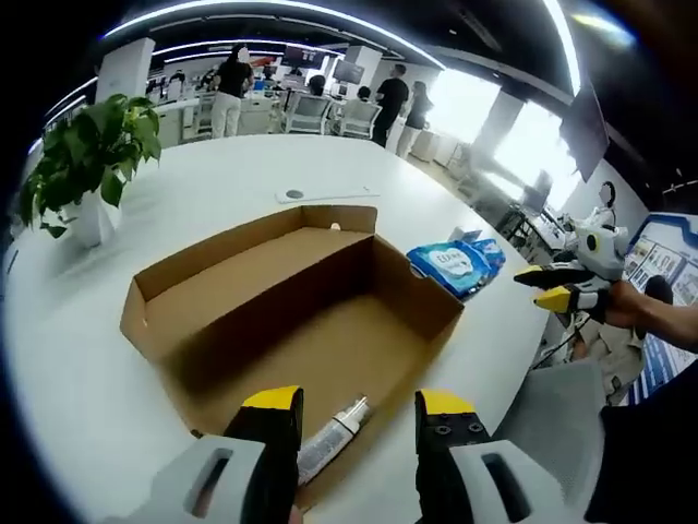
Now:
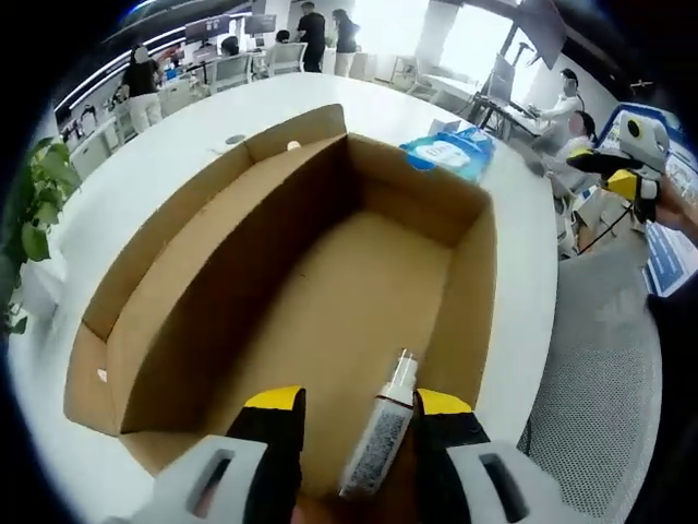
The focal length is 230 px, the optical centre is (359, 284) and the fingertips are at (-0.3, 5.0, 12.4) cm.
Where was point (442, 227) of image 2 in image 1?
[424, 323]
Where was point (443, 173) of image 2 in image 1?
[433, 283]
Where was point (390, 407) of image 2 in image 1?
[338, 427]
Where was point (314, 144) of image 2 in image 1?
[350, 234]
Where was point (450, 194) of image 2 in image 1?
[434, 301]
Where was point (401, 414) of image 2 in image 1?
[344, 434]
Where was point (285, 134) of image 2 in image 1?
[332, 216]
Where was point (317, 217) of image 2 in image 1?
[337, 289]
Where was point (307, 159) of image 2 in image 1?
[340, 248]
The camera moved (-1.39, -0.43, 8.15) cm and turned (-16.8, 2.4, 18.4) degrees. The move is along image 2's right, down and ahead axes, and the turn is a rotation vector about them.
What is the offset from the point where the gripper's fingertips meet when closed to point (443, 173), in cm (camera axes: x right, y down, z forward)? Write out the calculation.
Same point in image 1: (433, 283)
Lens distortion: too large to triangulate
Depth by eye ≈ 18.3 cm
Right of the camera ≈ 7.7 cm
Down from the camera ≈ -10.2 cm
Offset = (right, down, depth) - fingertips = (7.7, -10.2, 18.3) - (-0.3, 5.0, 12.4) = (8.0, -15.2, 5.9) cm
Is that point where the fingertips would close? no
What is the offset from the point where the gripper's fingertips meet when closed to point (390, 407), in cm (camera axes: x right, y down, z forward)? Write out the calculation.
Same point in image 1: (338, 427)
Lens distortion: too large to triangulate
Depth by eye ≈ 13.6 cm
Right of the camera ≈ 2.0 cm
Down from the camera ≈ 8.1 cm
Offset = (right, down, depth) - fingertips = (2.0, 8.1, 13.6) - (-0.3, 5.0, 12.4) = (2.3, 3.1, 1.2) cm
Is that point where the fingertips would close? no
